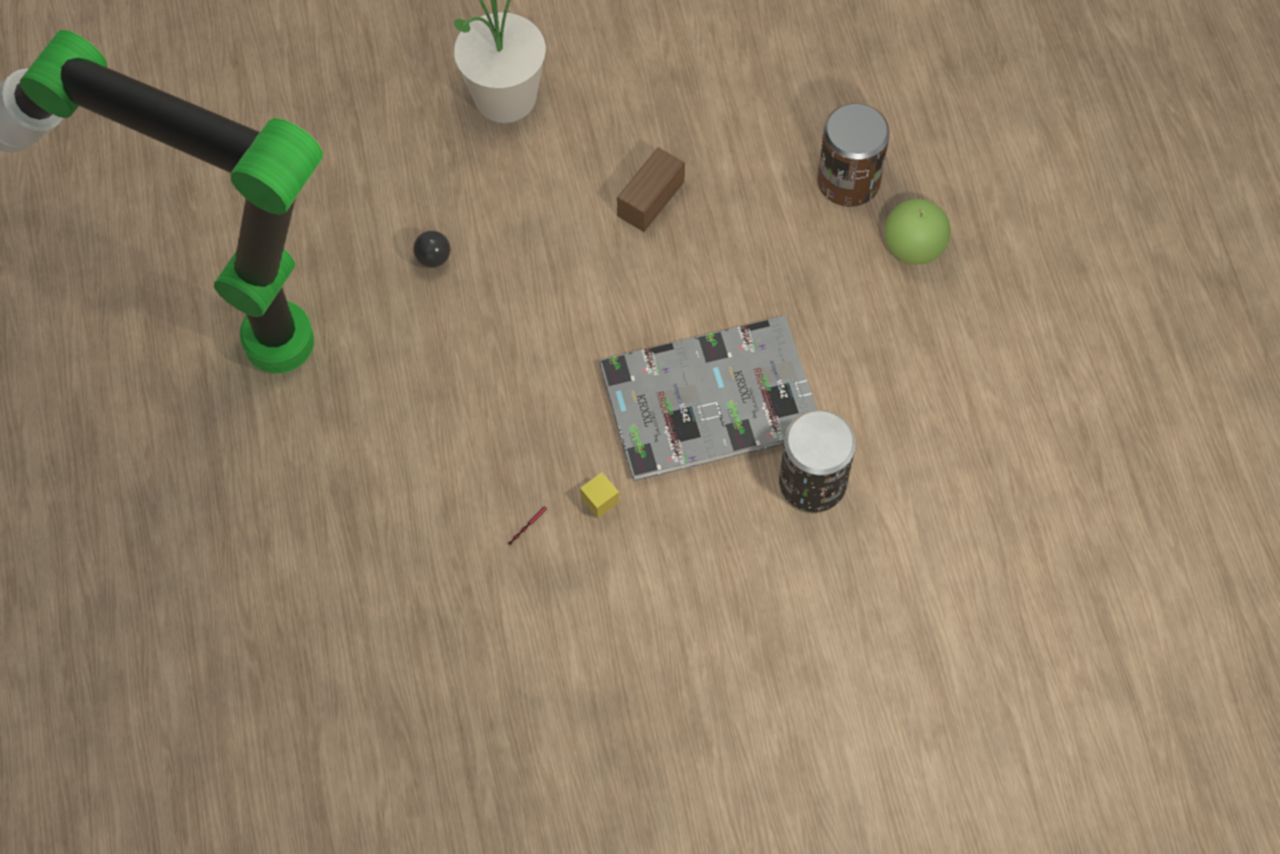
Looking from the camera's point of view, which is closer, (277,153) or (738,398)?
(277,153)

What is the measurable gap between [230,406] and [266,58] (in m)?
0.465

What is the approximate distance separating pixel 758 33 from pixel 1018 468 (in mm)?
635

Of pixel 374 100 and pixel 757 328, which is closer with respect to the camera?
pixel 757 328

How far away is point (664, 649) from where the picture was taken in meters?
2.114

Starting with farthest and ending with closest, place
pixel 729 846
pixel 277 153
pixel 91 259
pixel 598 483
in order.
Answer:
pixel 91 259, pixel 598 483, pixel 729 846, pixel 277 153

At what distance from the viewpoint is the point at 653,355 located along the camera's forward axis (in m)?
2.246

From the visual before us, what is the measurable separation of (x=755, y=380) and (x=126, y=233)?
747 millimetres

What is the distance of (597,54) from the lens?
2433 millimetres

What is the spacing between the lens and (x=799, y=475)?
6.890 feet

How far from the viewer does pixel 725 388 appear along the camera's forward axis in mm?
2228

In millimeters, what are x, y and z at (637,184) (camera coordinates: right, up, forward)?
(-3, 276, 2304)

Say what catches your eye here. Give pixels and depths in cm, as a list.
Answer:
- can [852,154]: 224.2 cm
- book [706,397]: 222.3 cm

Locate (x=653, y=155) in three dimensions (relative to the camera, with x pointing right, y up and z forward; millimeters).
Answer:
(15, 311, 2320)

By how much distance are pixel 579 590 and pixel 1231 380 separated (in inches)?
29.94

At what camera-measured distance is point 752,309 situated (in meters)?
2.284

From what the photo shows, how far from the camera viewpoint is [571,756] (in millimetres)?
2066

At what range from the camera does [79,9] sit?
2.467m
